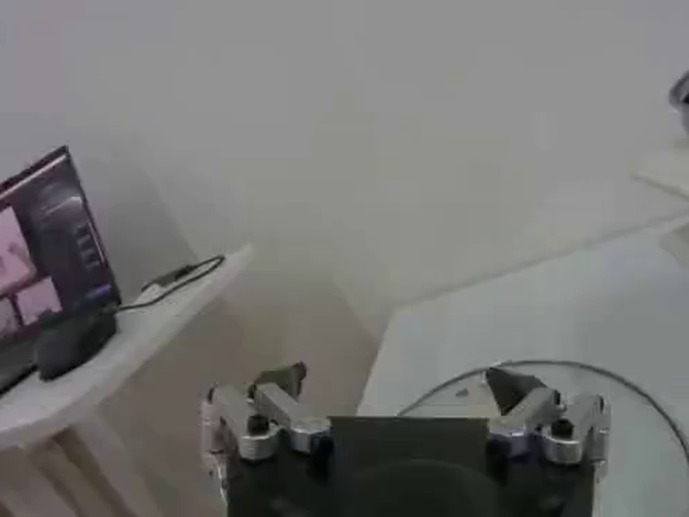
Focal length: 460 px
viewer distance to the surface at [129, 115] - 79.3 cm
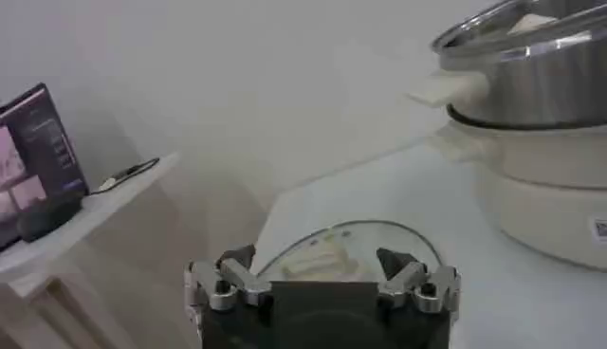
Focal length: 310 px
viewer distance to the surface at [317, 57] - 65.1 cm
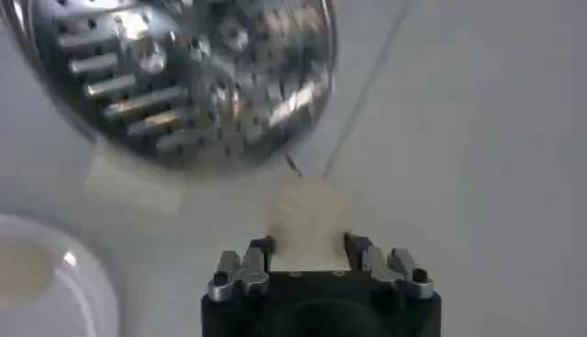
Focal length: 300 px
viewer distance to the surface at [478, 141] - 83.2 cm
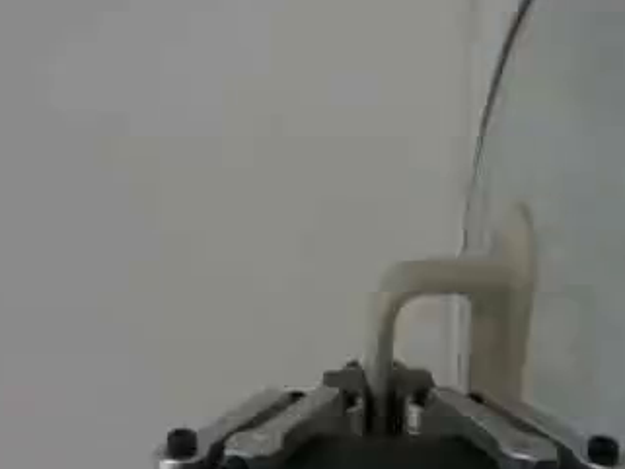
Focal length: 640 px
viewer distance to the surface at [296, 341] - 62.2 cm
